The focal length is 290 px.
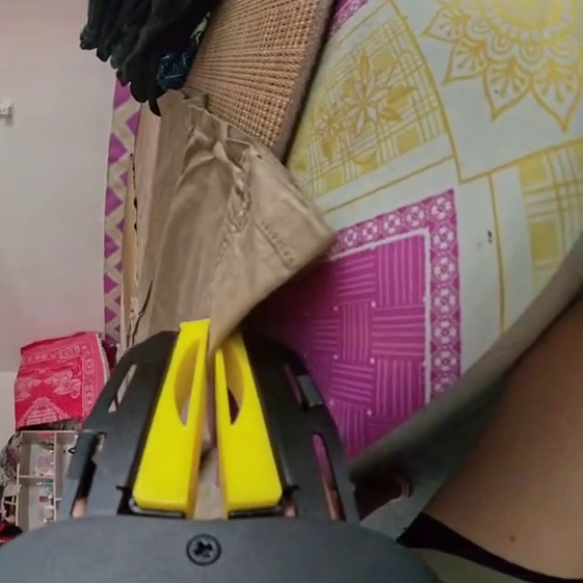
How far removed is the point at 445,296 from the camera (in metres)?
0.16

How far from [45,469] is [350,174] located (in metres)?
3.83

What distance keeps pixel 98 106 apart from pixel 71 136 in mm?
320

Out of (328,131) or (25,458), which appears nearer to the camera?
(328,131)

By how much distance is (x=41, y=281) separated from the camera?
7.330 feet

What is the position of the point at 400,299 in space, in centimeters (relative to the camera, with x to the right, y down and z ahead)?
(6.9, 0.4, 18.5)

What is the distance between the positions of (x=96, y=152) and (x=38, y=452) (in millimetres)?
3267

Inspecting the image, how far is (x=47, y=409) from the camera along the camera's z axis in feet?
7.32

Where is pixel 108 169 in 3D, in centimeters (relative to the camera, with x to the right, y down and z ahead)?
(-138.9, -102.6, 195.4)

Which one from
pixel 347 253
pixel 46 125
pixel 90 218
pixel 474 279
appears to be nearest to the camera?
pixel 474 279

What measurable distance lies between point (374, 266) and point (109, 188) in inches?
99.38

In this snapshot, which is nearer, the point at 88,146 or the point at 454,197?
the point at 454,197

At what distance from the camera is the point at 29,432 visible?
211.4cm

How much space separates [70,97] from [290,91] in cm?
235.3

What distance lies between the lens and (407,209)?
0.18m

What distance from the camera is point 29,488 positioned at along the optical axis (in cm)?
182.2

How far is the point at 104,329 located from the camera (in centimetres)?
296.2

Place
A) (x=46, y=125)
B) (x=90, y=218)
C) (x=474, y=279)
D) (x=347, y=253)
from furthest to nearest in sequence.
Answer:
1. (x=90, y=218)
2. (x=46, y=125)
3. (x=347, y=253)
4. (x=474, y=279)

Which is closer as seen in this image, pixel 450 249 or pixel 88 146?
pixel 450 249

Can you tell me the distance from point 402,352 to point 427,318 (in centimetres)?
2.7

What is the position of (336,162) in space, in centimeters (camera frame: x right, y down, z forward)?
(4.0, -10.5, 23.5)

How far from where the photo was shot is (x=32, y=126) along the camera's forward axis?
4.821ft

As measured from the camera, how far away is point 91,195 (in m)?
2.03
